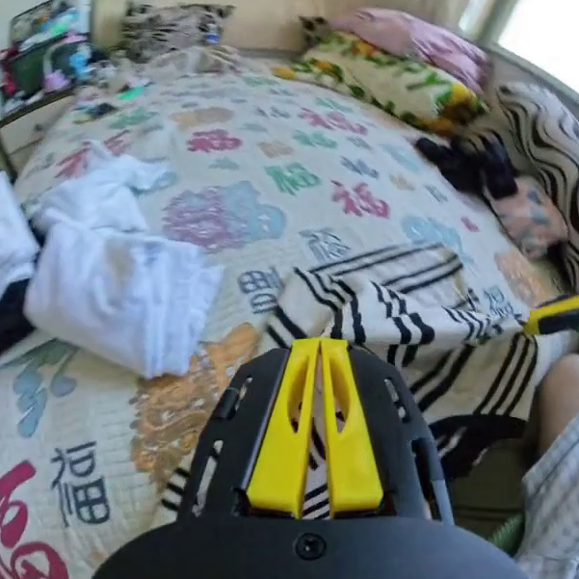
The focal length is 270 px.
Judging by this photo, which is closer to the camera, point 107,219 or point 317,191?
point 107,219

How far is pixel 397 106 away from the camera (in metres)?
0.835

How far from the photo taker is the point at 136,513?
0.154 m

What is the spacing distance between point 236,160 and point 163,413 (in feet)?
1.401

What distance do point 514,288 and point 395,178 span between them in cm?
32.7

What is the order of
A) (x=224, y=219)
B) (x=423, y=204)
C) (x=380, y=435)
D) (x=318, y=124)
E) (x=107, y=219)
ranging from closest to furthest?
1. (x=380, y=435)
2. (x=107, y=219)
3. (x=224, y=219)
4. (x=423, y=204)
5. (x=318, y=124)

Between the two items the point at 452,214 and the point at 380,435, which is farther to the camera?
the point at 452,214

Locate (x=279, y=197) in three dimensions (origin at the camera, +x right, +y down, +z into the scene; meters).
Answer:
(-0.017, -0.142, 0.413)

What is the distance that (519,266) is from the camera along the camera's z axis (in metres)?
0.452

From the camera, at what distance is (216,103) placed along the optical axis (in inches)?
26.18

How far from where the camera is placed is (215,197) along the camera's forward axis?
39.5 cm

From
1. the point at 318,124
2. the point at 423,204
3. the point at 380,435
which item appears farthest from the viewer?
the point at 318,124

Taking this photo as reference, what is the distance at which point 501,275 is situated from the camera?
41.3 cm

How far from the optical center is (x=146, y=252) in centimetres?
23.1

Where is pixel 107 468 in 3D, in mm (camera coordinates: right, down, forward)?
(-167, 147, 173)

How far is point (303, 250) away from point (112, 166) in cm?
29.2

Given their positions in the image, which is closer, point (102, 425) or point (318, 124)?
point (102, 425)

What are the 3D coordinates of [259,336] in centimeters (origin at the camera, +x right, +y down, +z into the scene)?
(-3.1, 4.7, 27.0)

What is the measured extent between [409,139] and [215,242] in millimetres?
721

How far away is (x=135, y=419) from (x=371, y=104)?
1183 mm

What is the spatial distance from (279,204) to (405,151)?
461mm

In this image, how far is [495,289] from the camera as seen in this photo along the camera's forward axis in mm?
384

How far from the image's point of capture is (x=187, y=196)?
0.391 meters
